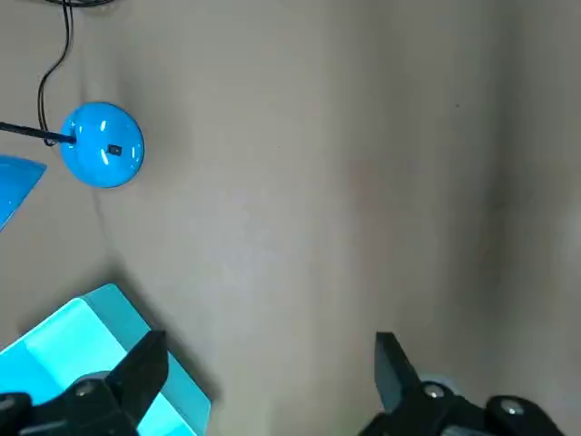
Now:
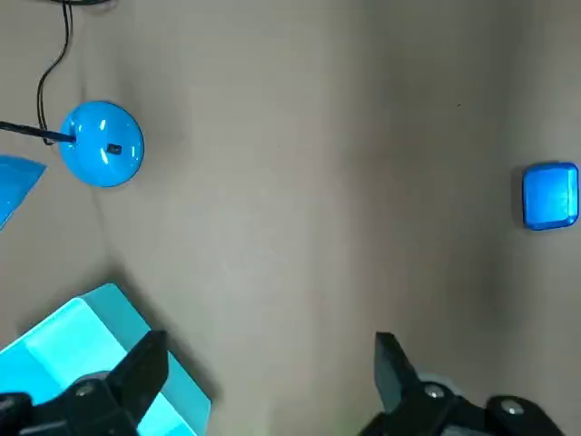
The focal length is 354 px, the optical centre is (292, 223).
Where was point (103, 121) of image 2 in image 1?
[104, 122]
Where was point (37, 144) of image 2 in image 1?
[38, 145]
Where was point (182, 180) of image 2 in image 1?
[181, 180]
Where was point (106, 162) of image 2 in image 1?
[106, 162]
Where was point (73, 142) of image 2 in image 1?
[74, 143]
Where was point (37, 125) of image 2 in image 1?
[38, 126]
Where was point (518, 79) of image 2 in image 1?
[516, 79]
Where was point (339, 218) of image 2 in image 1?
[339, 218]
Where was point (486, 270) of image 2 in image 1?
[485, 270]
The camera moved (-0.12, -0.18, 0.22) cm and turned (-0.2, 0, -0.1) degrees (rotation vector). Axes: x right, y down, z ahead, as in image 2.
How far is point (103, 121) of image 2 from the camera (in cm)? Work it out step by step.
Same point in image 1: (104, 122)
Lens distortion: small
With the camera's turn undone = (104, 122) rotated by (0.2, 0, 0.1) degrees = (104, 120)
Shift in x = 104 - 103 = 1 px, too small to triangulate
Depth by eye: about 57.1 cm
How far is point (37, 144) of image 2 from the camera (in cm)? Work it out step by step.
Same point in image 1: (38, 145)
Lens distortion: small
With the camera's turn undone = (38, 145) rotated by (0.2, 0, 0.1) degrees = (38, 143)
Shift in x = 38 - 37 = 1 px, too small to triangulate
Depth by eye: about 60.2 cm
